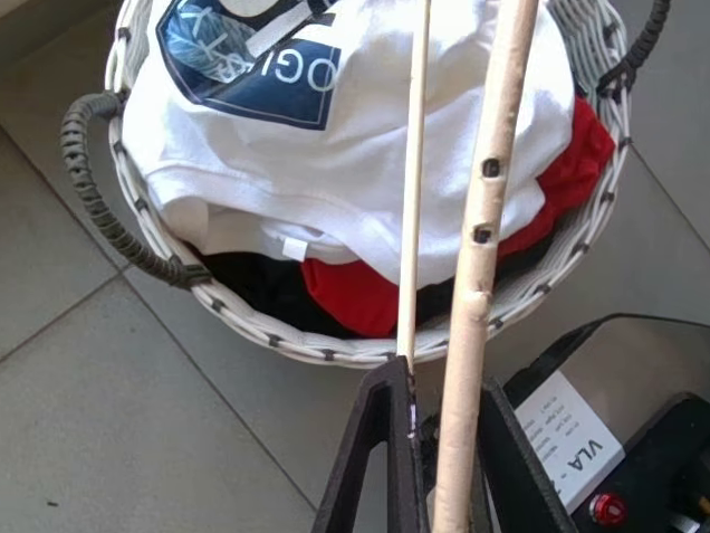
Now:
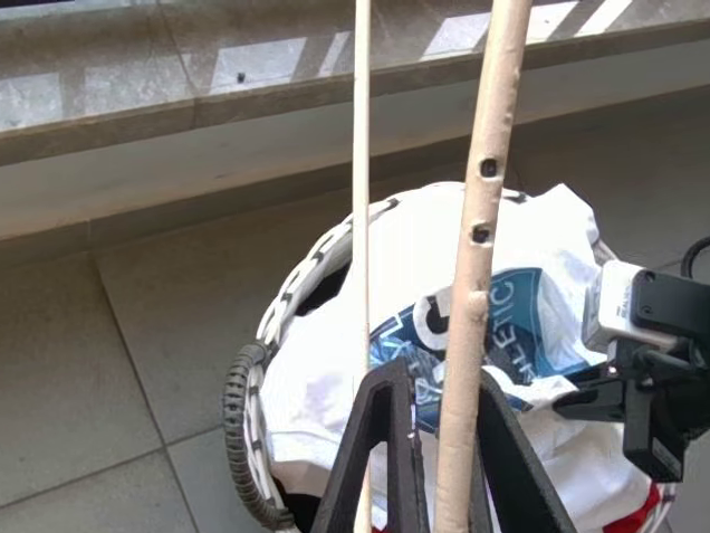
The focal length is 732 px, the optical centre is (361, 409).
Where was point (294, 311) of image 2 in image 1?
[139, 52]
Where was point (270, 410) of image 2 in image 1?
[139, 159]
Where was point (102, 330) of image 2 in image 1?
[15, 171]
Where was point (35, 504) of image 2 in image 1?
[13, 362]
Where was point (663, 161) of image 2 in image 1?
out of view
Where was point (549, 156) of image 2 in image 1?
out of view
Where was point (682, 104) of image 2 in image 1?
out of view
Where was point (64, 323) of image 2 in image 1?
out of view
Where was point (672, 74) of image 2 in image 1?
out of view
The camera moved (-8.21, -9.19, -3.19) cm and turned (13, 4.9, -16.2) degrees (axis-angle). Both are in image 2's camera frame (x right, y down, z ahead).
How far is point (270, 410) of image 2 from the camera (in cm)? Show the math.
Match in image 1: (139, 159)
Lens distortion: small
Without the rotation = (139, 159) rotated by (-13, -4.9, 16.2) degrees = (139, 270)
Parallax in y = 270 − 410 = -140 px
Pixels from centre = 270 − 409 = -139 px
Depth = (focal length × move down − pixels from centre × move ahead) / parallax = (732 × (-9.19) − (-139) × (-3.19)) / (-140) = (-6727.08 − 443.41) / (-140) = -7170.49 / (-140) = 51.2 cm
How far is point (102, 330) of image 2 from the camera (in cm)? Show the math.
Match in image 1: (15, 171)
Lens distortion: small
Without the rotation = (15, 171) rotated by (-13, -4.9, 16.2) degrees = (17, 245)
Parallax in x = 17 − 102 = -85 px
Pixels from centre = 17 − 361 = -344 px
Depth = (focal length × move right − pixels from centre × move ahead) / parallax = (732 × (-8.21) − (-344) × (-3.19)) / (-85) = (-6009.72 − 1097.36) / (-85) = -7107.08 / (-85) = 83.6 cm
